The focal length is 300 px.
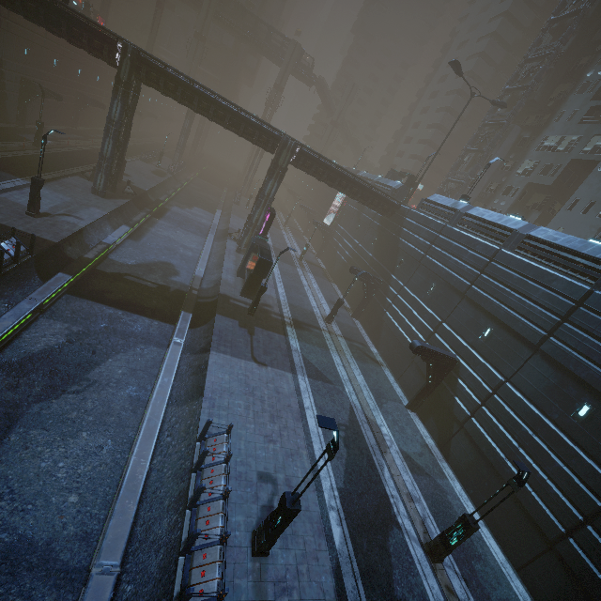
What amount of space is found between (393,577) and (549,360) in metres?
12.2

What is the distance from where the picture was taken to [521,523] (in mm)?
13812

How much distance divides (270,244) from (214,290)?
18725mm

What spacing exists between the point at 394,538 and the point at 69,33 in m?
36.4

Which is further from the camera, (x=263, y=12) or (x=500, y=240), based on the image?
(x=263, y=12)

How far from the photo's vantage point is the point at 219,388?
47.1 ft

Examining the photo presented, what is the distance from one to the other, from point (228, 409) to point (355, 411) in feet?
26.2

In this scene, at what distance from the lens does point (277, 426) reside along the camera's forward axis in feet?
46.0

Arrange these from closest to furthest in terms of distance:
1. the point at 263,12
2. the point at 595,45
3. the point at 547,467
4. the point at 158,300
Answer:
the point at 547,467
the point at 158,300
the point at 595,45
the point at 263,12

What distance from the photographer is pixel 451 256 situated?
2286cm

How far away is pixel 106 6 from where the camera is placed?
49375 mm

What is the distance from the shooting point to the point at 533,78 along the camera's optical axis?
3622 centimetres

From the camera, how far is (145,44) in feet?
222

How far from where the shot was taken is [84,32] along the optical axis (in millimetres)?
21891

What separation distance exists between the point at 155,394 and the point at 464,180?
44913mm

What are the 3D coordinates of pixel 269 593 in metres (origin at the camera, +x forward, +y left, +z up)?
(8.60, 0.90, -8.40)

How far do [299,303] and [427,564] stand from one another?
19.6 meters

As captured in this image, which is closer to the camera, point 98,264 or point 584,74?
point 98,264

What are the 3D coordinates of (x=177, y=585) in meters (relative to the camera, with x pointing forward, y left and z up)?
(7.83, 3.19, -7.43)

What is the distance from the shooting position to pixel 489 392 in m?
16.9

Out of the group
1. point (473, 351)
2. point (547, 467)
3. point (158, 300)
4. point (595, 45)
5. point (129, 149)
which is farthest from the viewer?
point (129, 149)

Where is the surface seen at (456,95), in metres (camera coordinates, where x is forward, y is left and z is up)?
(53.94, -28.06, 36.83)

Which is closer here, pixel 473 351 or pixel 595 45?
pixel 473 351
